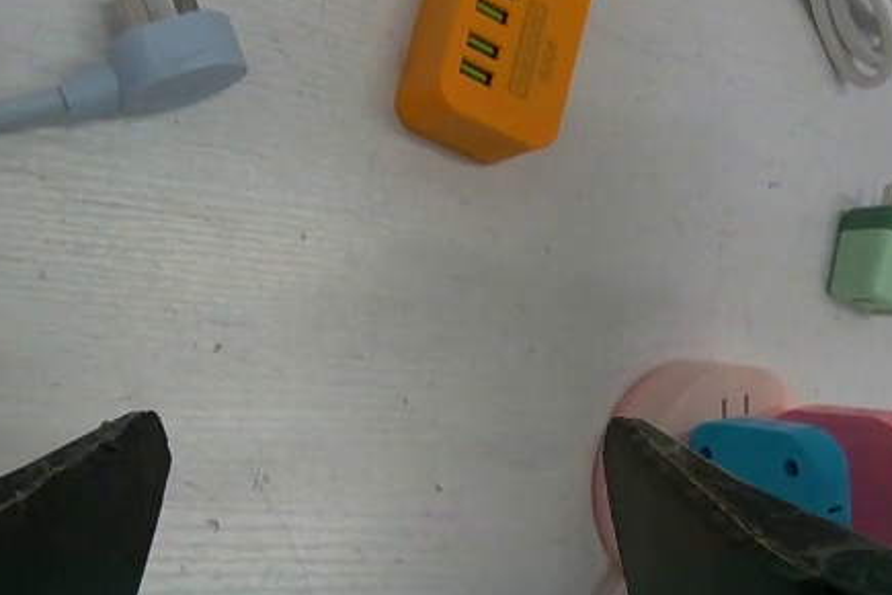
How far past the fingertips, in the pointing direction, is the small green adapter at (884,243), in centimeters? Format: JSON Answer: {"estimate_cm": 19.3}
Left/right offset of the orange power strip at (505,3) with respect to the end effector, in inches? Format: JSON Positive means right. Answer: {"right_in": 1.4}
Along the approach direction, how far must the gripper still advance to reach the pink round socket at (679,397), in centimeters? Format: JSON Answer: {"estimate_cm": 10.0}
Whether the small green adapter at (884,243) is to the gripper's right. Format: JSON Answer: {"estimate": true}
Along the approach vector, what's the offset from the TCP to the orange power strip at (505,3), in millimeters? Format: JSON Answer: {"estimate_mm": 172}
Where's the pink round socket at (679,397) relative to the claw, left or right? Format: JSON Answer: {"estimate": "right"}
